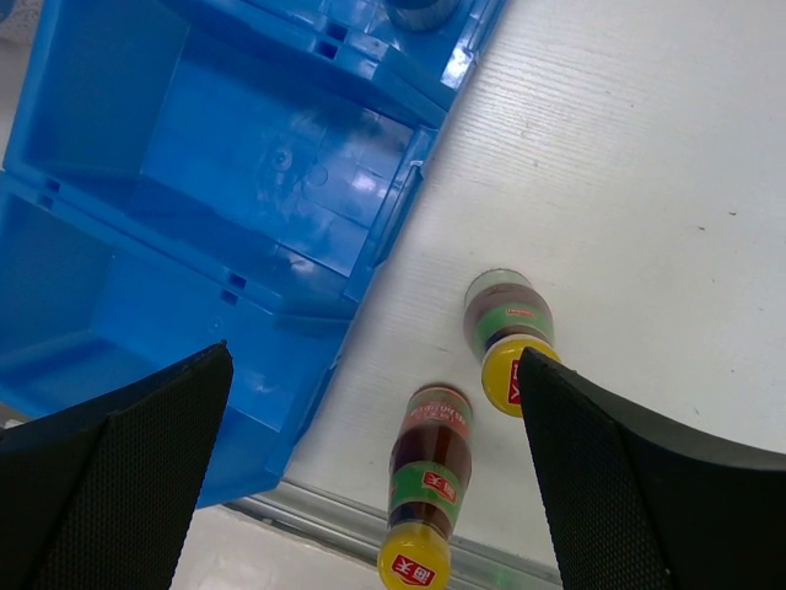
finger-to-slim bottle at (430, 457) gap	5.9in
range to the blue bin at (216, 159) from gripper tips	12.2in
